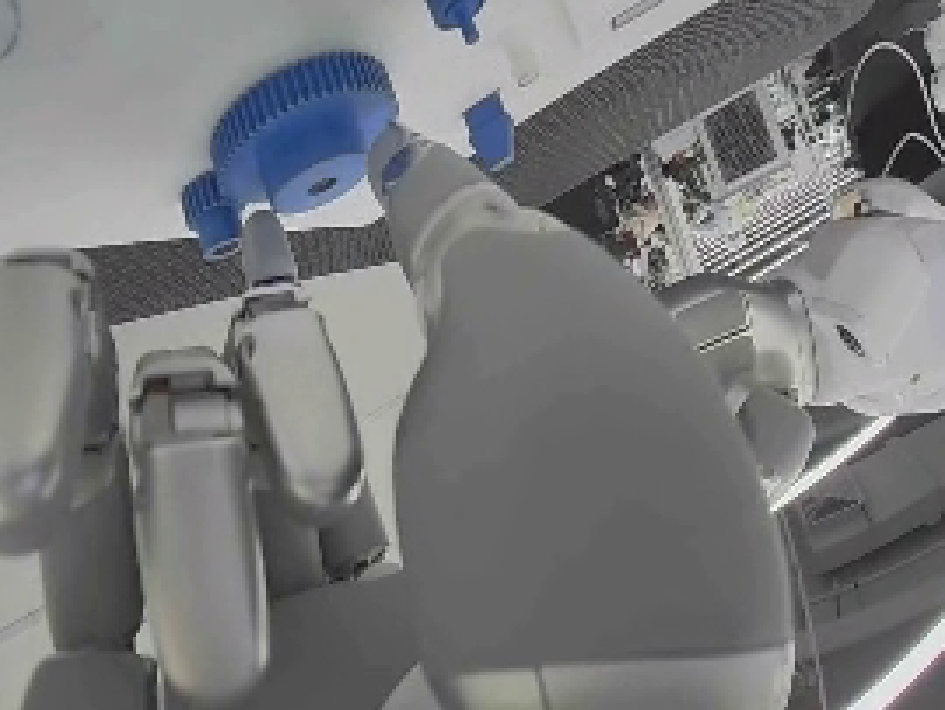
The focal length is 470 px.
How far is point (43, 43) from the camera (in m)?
0.071
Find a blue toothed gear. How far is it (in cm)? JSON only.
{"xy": [295, 141], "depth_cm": 13.2}
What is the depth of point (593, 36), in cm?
18.0
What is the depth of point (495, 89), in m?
0.208
